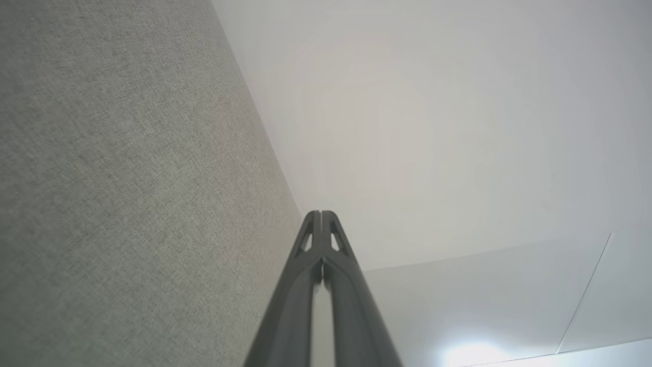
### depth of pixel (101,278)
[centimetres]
13.2 centimetres.

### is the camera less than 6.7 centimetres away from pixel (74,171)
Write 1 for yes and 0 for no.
0

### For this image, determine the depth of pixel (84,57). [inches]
5.8 inches.

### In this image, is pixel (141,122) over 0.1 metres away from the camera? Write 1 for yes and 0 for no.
1

